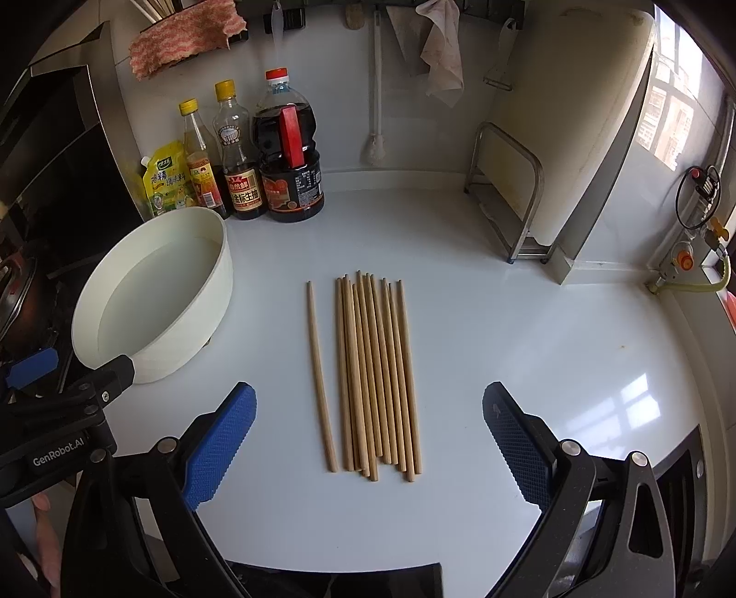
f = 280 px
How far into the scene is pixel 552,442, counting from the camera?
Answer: Somewhere near 2.6 inches.
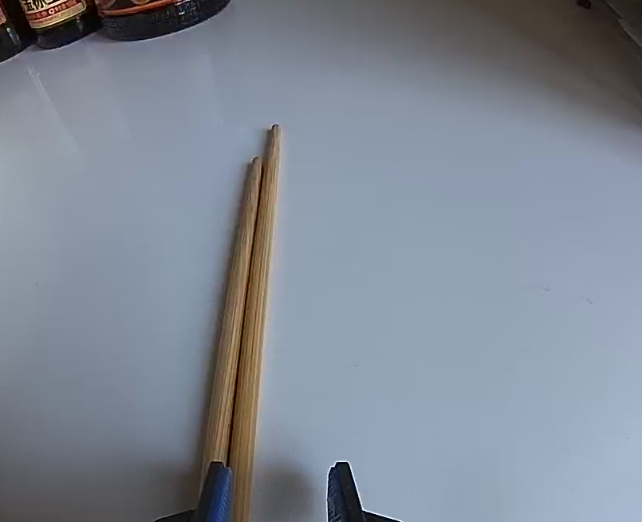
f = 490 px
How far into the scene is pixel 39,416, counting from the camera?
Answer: Somewhere near 5.6 inches.
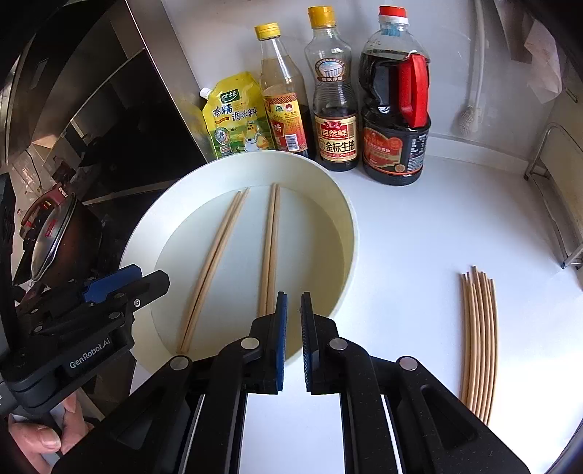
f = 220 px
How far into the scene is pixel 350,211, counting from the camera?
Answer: Somewhere near 7.6 inches.
